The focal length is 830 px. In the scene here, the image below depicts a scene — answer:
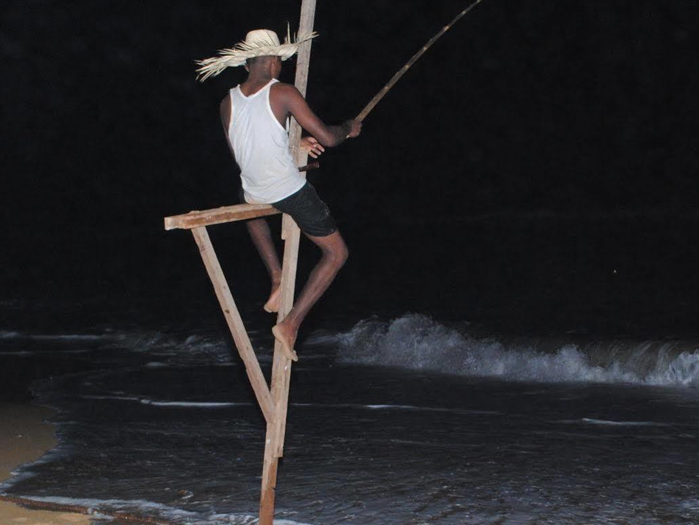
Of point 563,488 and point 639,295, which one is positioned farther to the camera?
point 639,295

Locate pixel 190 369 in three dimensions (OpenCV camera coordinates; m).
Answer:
(-2.12, 1.44, 11.25)

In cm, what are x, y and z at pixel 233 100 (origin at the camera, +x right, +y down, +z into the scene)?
(-55, -77, 408)

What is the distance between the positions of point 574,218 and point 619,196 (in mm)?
7263

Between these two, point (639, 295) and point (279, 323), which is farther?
point (639, 295)

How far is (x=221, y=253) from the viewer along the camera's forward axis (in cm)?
3465

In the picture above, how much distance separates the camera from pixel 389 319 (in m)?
14.1

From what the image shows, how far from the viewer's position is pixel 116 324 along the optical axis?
58.2 feet

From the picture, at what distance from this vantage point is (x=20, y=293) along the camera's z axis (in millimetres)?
26726

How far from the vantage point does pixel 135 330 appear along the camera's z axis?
16654 millimetres

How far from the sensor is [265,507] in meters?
4.10

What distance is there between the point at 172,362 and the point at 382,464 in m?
7.01

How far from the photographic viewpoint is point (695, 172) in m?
48.6

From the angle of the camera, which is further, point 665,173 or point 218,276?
point 665,173

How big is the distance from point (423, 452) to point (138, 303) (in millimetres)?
17306

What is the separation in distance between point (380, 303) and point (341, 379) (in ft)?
31.9

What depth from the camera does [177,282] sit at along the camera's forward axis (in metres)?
27.6

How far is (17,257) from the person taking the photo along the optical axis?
34.7 m

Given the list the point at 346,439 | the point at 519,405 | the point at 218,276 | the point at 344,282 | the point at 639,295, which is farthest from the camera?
the point at 344,282

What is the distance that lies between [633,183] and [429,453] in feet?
146

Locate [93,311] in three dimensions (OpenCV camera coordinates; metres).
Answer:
(-6.28, 1.24, 20.87)

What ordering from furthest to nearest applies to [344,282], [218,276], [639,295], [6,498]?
[344,282] > [639,295] > [6,498] > [218,276]

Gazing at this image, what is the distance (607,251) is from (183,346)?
16.6 m
